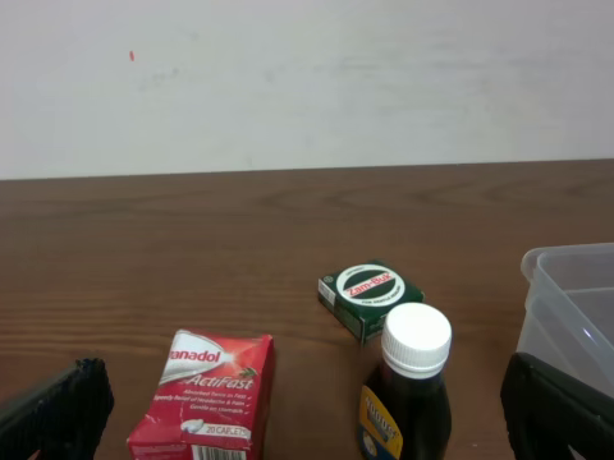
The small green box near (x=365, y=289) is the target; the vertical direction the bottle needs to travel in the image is up.
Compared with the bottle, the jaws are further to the left in the image.
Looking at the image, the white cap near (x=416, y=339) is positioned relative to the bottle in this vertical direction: up.
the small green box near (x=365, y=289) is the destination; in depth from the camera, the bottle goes farther
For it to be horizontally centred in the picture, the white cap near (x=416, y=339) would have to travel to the left.
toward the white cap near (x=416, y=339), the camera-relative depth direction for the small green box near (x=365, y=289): closer
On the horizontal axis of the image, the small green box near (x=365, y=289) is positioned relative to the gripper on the right.
